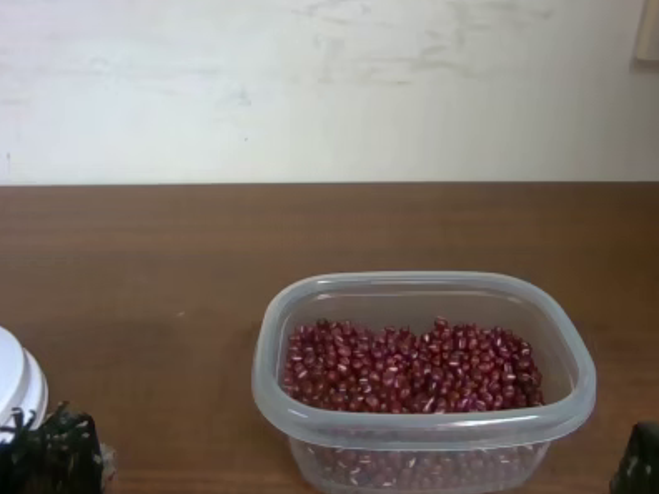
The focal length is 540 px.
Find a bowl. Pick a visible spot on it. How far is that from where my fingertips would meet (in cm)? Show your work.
Where the fingertips would meet: at (365, 445), depth ~ 9.5 cm
Bowl: at (468, 453), depth ~ 24.3 cm
Forward = object depth - fingertip depth = 24.3 - 9.5 = 14.8 cm
Right of the fingertips ~ 4.6 cm
Down from the fingertips ~ 5.8 cm
Distance = sqrt(forward**2 + right**2 + down**2) = sqrt(14.8**2 + 4.6**2 + 5.8**2) = 16.5 cm
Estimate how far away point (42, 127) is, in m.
0.58
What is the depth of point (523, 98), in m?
0.59
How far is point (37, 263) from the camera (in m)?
0.46
